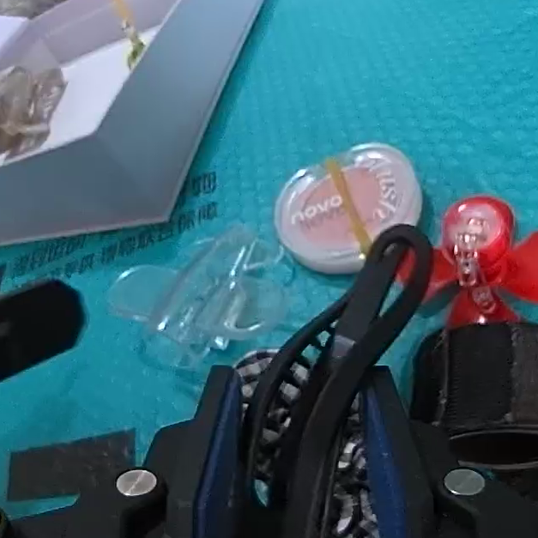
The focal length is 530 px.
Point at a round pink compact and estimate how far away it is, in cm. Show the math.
Position in the image: (333, 208)
Opposite edges: (290, 251), (405, 157)
Size in pixels = √((405 - 290)² + (251 - 157)²) = 149 px
Real size ≈ 5.5 cm
Distance = focal length × real size / size in pixels = 530 × 5.5 / 149 = 19.6 cm
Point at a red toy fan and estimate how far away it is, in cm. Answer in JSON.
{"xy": [475, 254], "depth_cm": 13.7}
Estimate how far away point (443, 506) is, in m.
0.075
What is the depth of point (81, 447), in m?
0.180
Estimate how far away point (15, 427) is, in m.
0.199
